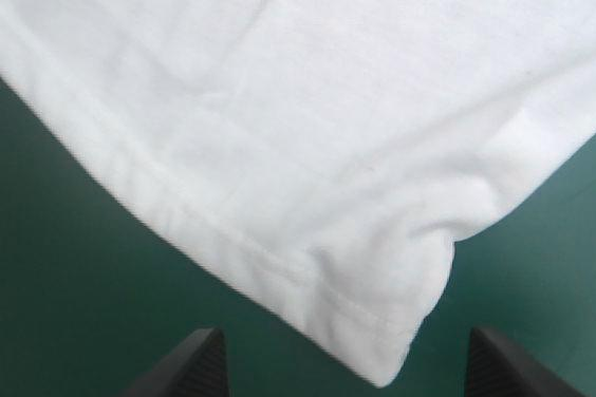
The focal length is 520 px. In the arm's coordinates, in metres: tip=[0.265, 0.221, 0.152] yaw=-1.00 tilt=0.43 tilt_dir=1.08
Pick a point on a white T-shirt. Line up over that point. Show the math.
White T-shirt: pixel (313, 147)
Going straight down, the gripper lands at: (378, 323)
Offset right in the image ≈ -0.025 m
Offset up in the image ≈ 0.061 m
Image right, in the arm's axes = (cos(yaw), sin(yaw)) = (cos(-1.00), sin(-1.00)) = (0.540, -0.841)
Image up, in the arm's axes = (-sin(yaw), cos(yaw)) = (0.841, 0.540)
Move = offset right × image right + offset up × image up = -0.025 × (0.540, -0.841) + 0.061 × (0.841, 0.540) = (0.038, 0.054) m
Goal = tip + move = (0.265, 0.221) + (0.038, 0.054) = (0.303, 0.275) m
Length of the move = √(0.038² + 0.054²) = 0.066 m
Lined up to begin with (within 0.02 m)? 0.066 ≥ 0.02, so no
